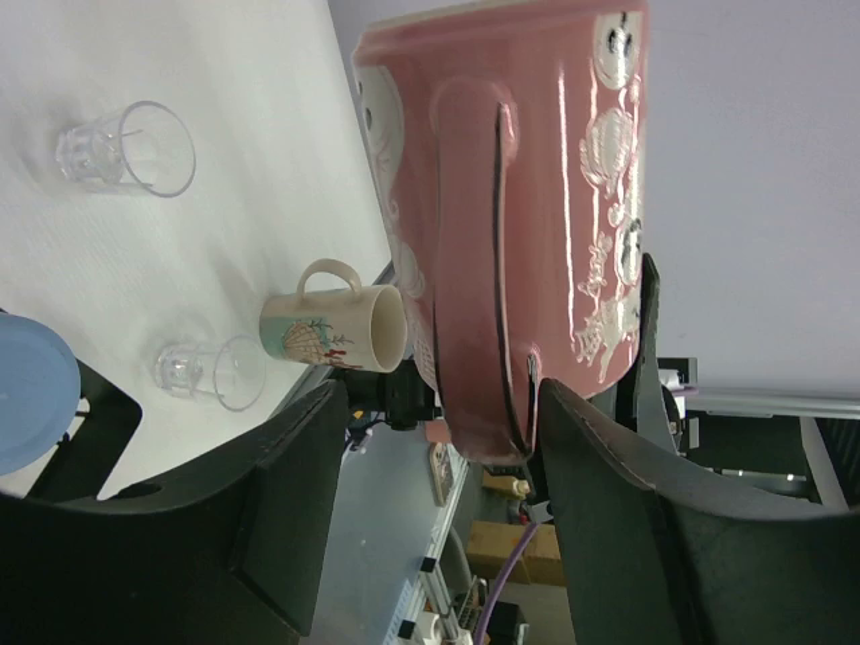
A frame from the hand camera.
(1) does the gripper need to shift left to line up with the pink ghost-print handled mug at (503, 108)
Answer in JSON.
Solution: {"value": false}
(2) Is the fingertip distance to the handle at (473, 108) shorter than 10 cm? Answer in JSON.
Solution: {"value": true}
